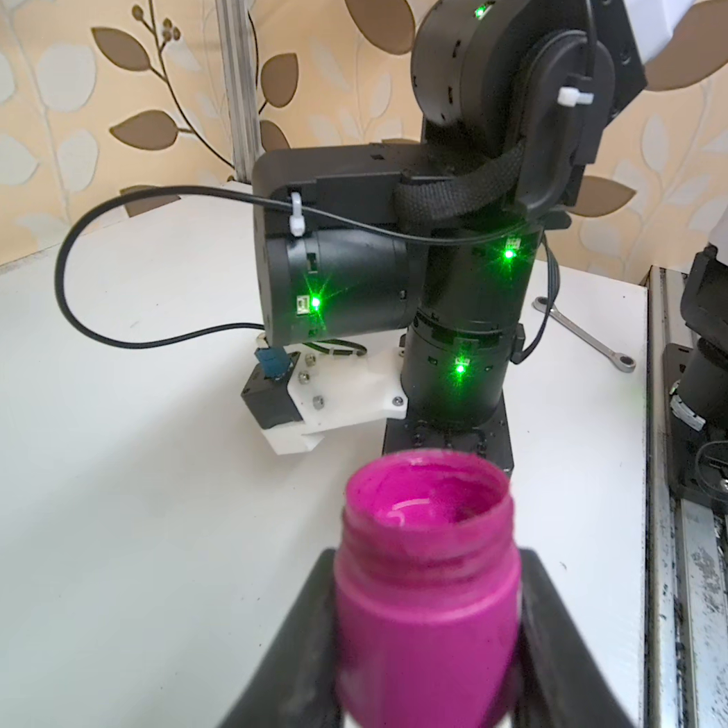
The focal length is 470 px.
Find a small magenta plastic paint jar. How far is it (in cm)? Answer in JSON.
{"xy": [428, 552], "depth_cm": 6.5}
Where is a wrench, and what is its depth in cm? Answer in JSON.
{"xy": [622, 361], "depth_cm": 47.6}
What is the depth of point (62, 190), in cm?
59.6
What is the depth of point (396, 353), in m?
0.260
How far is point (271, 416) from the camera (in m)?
0.257
